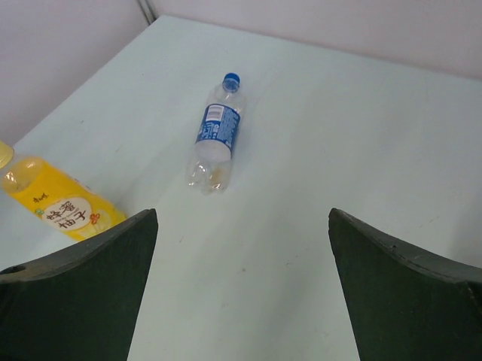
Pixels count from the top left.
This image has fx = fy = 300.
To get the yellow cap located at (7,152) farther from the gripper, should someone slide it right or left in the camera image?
left
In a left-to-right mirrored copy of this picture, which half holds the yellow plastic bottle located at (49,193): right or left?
right
